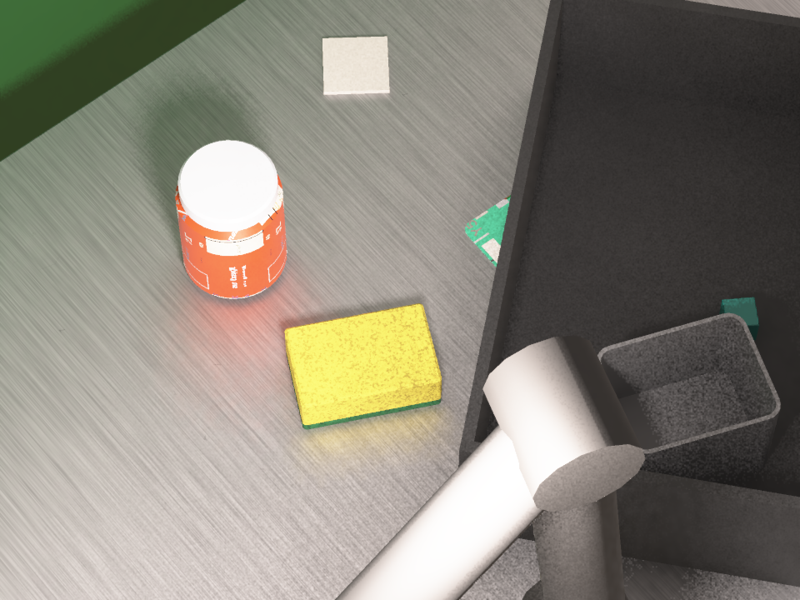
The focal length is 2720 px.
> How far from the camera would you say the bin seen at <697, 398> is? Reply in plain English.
The picture puts the bin seen at <697, 398> at a depth of 1.98 metres.
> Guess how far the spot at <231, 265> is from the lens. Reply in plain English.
The distance from the camera to the spot at <231, 265> comes out to 1.98 metres.
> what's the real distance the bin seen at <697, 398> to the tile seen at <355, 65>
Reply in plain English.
The estimated distance from the tile seen at <355, 65> to the bin seen at <697, 398> is 0.39 metres.
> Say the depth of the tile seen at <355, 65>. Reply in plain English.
The distance from the camera to the tile seen at <355, 65> is 2.13 metres.
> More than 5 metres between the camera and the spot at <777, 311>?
no
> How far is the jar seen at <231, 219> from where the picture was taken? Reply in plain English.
The distance between the lens and the jar seen at <231, 219> is 1.93 metres.
